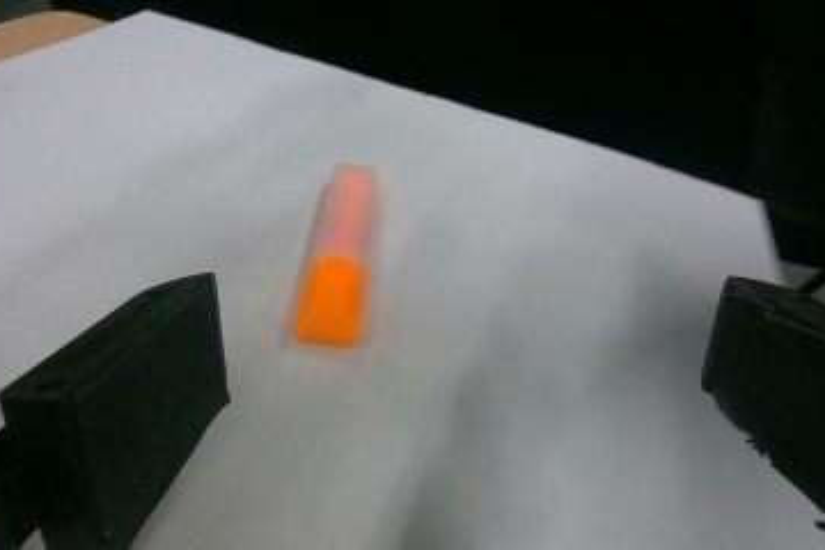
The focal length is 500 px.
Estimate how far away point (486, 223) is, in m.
0.278
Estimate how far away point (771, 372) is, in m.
0.075
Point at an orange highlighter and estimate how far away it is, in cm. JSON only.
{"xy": [331, 308], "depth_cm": 19.8}
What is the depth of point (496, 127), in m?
0.360
